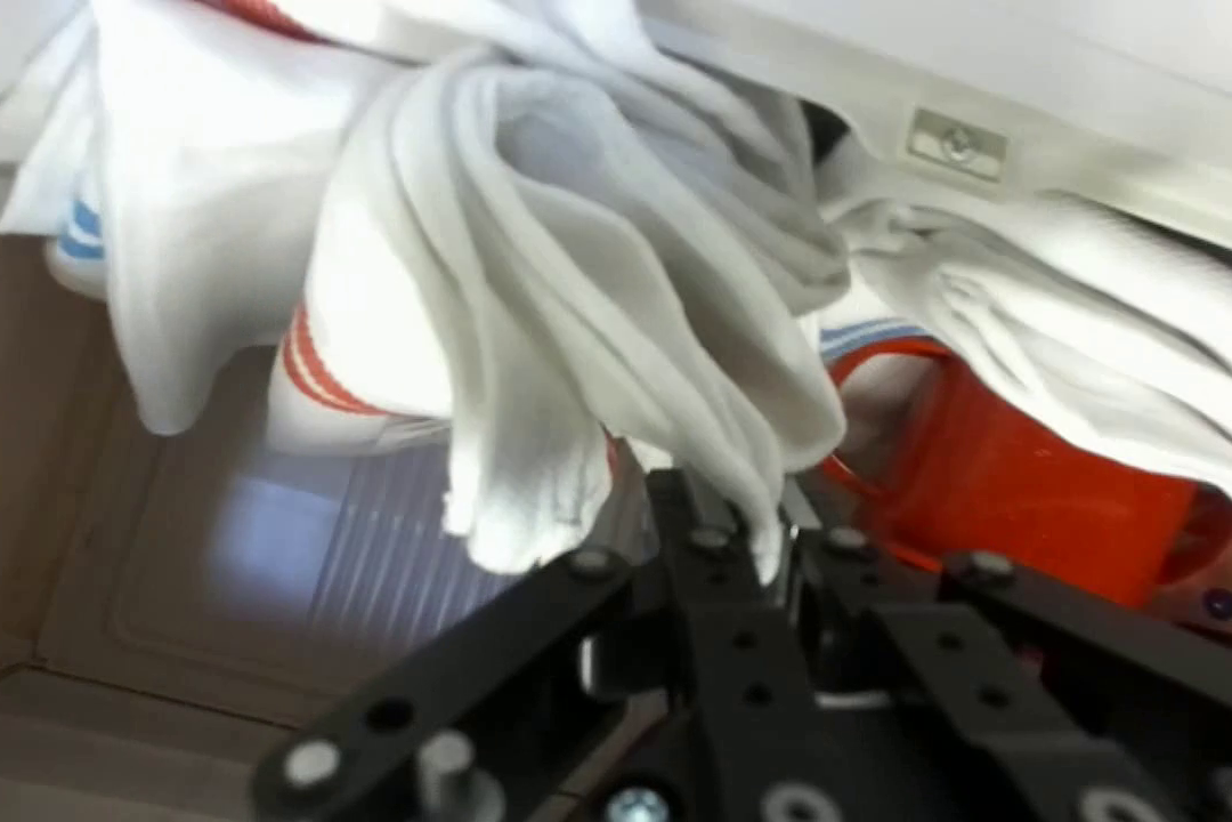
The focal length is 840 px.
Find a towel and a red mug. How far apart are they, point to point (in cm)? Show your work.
Towel: pixel (1128, 340), depth ≈ 17.6 cm
Red mug: pixel (986, 486), depth ≈ 24.6 cm
Offset across the image ≈ 3.7 cm
Depth offset = 24.6 - 17.6 = 7.0 cm
Straight-line distance = √(offset across the image² + depth offset²) = √(3.7² + 7.0²) = 7.9 cm
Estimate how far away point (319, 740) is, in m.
0.089
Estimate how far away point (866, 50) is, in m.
0.143
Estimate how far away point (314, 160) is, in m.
0.158
